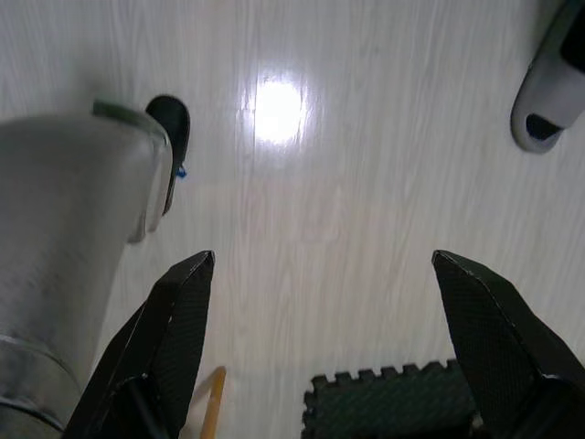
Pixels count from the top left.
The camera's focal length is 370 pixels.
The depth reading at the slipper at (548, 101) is 23 in.
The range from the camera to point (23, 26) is 20 in.
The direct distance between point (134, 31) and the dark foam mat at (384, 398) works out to 32 in.
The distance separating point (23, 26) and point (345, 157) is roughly 19 in.
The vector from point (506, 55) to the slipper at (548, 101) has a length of 4 in.
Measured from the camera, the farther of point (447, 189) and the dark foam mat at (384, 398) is the dark foam mat at (384, 398).
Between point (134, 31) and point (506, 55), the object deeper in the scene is point (506, 55).
